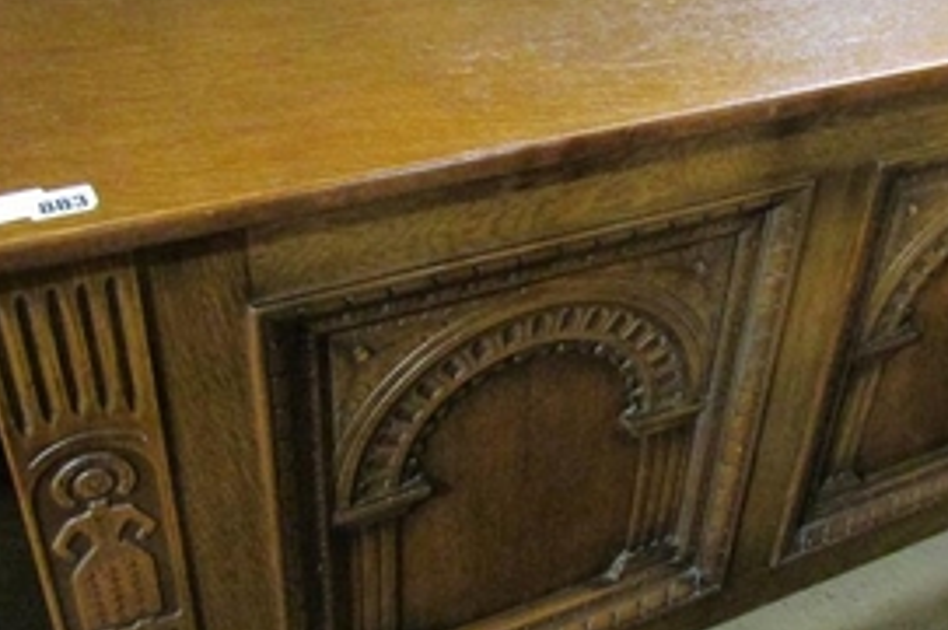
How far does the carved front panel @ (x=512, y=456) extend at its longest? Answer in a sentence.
Along its longest axis, the carved front panel @ (x=512, y=456) measures 44.9 cm.

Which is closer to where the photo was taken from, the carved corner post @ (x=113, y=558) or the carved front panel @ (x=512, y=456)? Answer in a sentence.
In the comparison between the carved corner post @ (x=113, y=558) and the carved front panel @ (x=512, y=456), the closer to the camera is the carved corner post.

